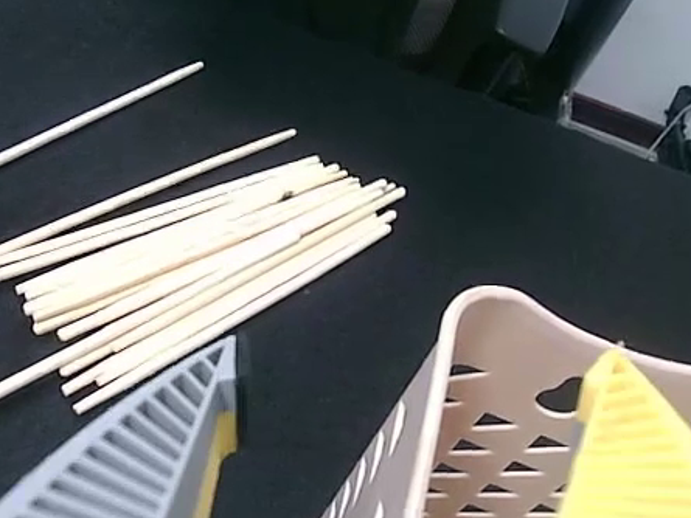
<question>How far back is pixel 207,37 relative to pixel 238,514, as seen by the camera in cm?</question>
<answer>22.0</answer>
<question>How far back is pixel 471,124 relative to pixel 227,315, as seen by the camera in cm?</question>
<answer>16.5</answer>
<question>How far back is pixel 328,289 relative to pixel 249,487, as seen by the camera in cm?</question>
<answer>8.2</answer>
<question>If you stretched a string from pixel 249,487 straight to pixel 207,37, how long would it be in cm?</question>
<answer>34.1</answer>
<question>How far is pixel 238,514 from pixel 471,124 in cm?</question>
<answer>33.3</answer>
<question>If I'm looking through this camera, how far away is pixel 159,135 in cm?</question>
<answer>42.8</answer>
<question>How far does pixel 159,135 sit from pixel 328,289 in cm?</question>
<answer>15.0</answer>
